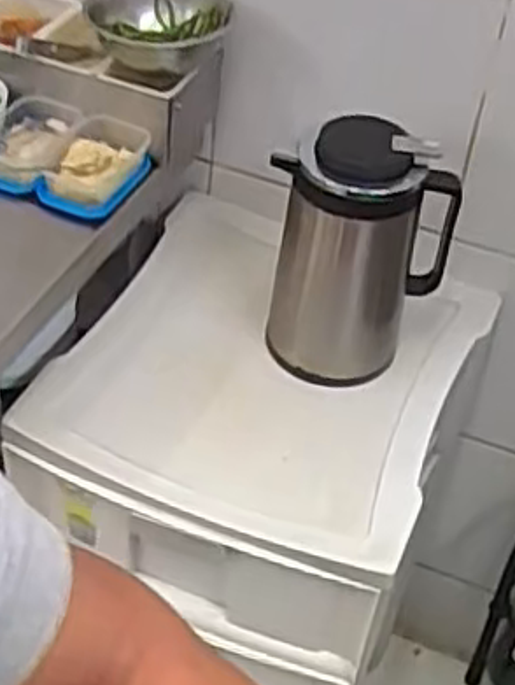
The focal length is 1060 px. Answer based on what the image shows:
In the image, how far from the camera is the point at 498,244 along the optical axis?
121.4cm

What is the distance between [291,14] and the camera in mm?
1129

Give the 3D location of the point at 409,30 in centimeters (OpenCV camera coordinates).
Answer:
(15.1, -31.1, 106.8)

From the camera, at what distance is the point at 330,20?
1109mm

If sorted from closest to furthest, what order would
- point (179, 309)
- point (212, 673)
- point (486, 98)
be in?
point (212, 673) < point (486, 98) < point (179, 309)

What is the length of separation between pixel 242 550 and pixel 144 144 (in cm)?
43.6

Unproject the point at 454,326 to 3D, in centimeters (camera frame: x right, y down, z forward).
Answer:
(22.2, -1.8, 120.9)

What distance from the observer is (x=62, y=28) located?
49.64 inches

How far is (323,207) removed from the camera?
99.5cm

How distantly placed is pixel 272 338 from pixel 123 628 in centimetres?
78.2

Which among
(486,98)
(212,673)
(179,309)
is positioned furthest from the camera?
(179,309)

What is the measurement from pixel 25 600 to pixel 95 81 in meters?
0.877

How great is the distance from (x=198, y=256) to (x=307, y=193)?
25.1 cm

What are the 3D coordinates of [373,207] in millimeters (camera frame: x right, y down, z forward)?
(107, -124, 981)

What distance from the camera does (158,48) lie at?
1097 millimetres

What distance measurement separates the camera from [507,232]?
3.932 feet

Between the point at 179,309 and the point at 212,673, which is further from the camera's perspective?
the point at 179,309

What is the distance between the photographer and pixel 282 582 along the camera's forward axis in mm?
1001

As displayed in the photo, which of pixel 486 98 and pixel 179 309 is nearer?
pixel 486 98

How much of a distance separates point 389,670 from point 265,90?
0.952 meters

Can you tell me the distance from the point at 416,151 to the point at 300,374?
0.266m

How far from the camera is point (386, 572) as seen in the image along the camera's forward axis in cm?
94.5
